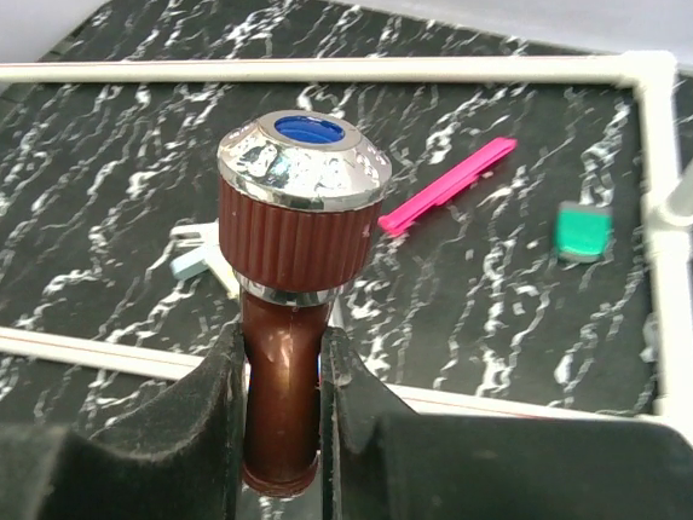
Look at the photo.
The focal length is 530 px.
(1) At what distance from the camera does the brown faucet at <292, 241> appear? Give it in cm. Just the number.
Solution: 10.8
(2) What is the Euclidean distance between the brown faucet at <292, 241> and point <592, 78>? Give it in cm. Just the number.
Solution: 57.0
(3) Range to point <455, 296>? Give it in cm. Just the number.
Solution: 49.3
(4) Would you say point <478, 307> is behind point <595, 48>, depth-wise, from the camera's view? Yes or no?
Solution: no
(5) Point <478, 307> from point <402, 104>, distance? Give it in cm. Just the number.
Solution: 25.9
